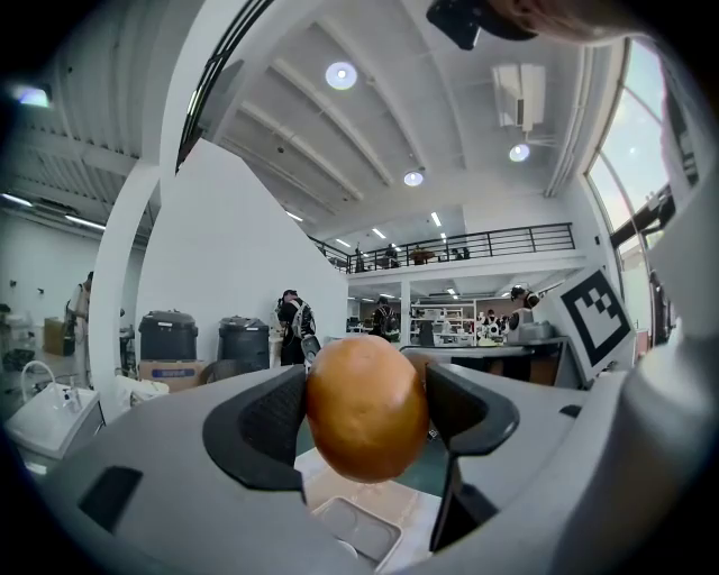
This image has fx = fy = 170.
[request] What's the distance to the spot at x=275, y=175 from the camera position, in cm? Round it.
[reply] The camera is 518 cm from the spot at x=275, y=175.
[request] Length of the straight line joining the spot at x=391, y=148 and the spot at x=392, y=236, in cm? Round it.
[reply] I'd say 458 cm.
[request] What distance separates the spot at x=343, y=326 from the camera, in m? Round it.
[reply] Somewhere near 3.99 m.
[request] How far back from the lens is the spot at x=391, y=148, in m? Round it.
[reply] I'd say 4.43 m.
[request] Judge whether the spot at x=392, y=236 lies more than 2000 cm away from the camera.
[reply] No.
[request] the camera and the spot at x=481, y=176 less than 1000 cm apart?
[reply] Yes.
